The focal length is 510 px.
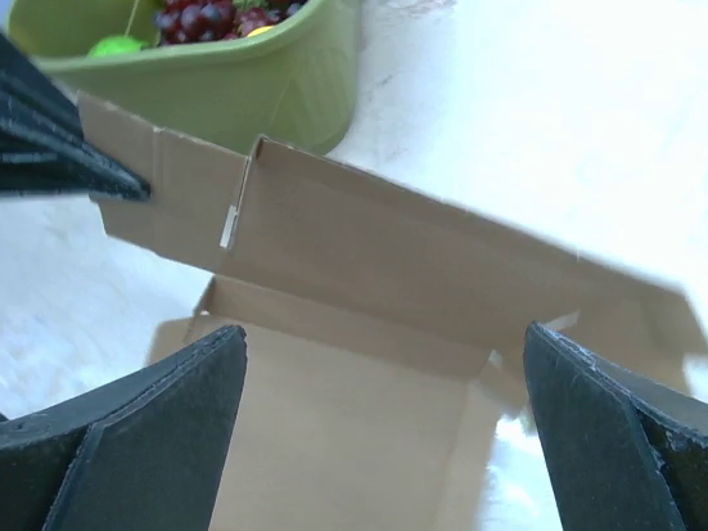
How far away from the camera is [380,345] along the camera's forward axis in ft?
1.165

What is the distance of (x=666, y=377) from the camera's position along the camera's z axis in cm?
25.3

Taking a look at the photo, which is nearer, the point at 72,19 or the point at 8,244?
the point at 72,19

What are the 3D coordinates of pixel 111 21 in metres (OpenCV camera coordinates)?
(-0.254, -0.256, 0.546)

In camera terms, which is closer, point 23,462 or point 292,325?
point 23,462

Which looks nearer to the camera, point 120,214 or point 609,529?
point 609,529

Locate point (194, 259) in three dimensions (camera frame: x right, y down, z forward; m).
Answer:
(-0.089, -0.004, 0.290)

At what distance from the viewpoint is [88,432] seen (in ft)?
0.241

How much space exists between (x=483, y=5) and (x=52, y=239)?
20.70 inches

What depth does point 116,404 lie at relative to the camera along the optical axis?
0.286 feet

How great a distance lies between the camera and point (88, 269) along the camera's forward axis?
0.514 meters

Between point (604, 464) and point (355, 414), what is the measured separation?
0.286 m

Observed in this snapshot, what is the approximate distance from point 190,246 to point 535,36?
43.6 cm

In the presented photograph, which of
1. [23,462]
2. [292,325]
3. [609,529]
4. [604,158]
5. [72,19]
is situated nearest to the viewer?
[23,462]

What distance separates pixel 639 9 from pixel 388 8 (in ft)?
0.884

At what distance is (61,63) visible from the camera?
38.3 centimetres

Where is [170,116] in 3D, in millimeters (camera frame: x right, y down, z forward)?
(-153, -125, 433)

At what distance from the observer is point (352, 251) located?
0.259 metres

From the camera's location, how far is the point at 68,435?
0.070 m

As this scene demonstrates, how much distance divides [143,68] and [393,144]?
0.754 feet

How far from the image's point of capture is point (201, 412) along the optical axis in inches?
4.50

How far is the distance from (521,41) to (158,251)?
43.3cm

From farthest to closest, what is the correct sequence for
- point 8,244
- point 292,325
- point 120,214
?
point 8,244 > point 292,325 > point 120,214
